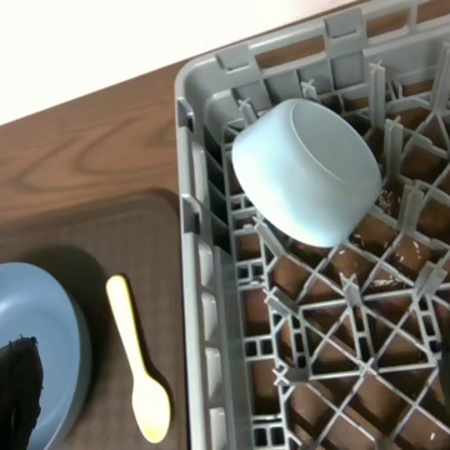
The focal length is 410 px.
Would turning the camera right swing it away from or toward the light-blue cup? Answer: toward
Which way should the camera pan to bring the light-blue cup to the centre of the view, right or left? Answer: right
